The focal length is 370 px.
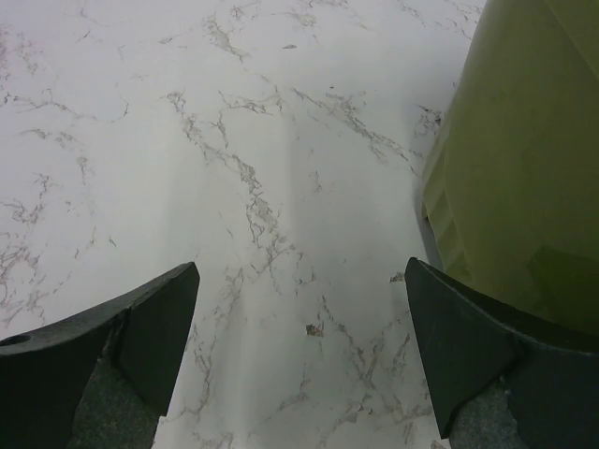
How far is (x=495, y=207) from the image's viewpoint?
0.14 m

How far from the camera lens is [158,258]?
224 millimetres

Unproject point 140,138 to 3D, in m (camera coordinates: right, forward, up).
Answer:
(-0.121, 0.269, 0.064)

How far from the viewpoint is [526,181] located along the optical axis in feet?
0.38

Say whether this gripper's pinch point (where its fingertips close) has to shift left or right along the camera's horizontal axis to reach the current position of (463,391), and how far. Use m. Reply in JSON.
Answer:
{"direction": "right", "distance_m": 0.045}

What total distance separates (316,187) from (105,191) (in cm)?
14.3

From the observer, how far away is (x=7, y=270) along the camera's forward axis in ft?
0.71

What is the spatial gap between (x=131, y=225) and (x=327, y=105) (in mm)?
171

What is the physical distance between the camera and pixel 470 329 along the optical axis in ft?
0.31

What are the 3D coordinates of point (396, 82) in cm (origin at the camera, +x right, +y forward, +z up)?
(7.7, 30.7, 12.0)

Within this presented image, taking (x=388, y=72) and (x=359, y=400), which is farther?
(x=388, y=72)

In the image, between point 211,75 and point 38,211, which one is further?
point 211,75

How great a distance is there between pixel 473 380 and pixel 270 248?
0.505 feet

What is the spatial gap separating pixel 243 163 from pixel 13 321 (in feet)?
0.54

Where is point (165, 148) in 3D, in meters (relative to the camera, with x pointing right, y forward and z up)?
(-0.101, 0.265, 0.056)

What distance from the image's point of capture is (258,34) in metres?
0.33

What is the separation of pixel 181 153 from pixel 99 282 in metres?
0.10

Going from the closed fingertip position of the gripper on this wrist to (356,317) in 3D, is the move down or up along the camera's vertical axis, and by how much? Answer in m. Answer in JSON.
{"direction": "down", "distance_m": 0.034}

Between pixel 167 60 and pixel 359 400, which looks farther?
pixel 167 60

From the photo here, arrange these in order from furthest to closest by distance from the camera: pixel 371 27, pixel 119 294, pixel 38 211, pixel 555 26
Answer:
pixel 371 27, pixel 38 211, pixel 119 294, pixel 555 26

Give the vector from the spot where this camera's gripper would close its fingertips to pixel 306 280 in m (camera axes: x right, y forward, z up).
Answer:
(0.003, 0.071, -0.014)

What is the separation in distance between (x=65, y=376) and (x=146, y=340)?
0.03m

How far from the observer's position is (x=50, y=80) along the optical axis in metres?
0.29

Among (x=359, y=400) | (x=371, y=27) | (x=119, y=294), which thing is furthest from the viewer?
(x=371, y=27)

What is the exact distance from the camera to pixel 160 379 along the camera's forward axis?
0.364ft

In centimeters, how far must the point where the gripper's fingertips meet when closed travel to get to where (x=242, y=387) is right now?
8.4

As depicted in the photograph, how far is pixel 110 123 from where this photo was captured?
0.904ft
